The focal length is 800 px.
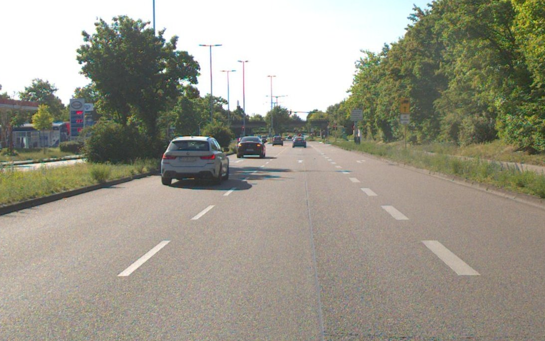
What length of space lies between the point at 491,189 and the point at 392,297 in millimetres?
15219

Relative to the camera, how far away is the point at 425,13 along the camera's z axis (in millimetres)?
68435

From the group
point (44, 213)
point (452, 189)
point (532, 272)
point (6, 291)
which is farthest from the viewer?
point (452, 189)

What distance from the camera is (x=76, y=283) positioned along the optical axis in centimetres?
859

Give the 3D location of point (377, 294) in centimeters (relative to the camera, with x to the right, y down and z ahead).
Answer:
(104, 116, 794)

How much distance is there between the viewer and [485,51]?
3572cm

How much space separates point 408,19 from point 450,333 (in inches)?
2566

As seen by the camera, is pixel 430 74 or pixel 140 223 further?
pixel 430 74

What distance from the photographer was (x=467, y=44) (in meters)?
39.2

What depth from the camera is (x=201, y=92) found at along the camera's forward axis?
44.4 m

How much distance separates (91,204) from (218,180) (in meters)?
6.27

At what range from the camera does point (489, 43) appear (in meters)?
37.6

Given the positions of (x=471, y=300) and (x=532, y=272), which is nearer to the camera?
(x=471, y=300)

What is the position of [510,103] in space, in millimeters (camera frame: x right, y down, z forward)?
(11127, -2970, 36784)

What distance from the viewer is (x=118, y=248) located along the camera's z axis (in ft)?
37.2

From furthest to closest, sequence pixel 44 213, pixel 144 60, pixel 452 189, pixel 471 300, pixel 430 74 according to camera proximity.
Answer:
1. pixel 430 74
2. pixel 144 60
3. pixel 452 189
4. pixel 44 213
5. pixel 471 300

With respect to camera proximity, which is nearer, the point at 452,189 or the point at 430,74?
the point at 452,189

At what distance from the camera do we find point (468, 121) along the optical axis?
1999 inches

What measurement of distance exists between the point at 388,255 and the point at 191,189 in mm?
14083

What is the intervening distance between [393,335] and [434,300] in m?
1.45

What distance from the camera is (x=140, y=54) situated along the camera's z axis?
37.7 meters

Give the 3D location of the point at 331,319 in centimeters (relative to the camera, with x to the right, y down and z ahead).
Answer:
(51, 122, 692)

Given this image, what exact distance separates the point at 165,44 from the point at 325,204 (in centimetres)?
2177
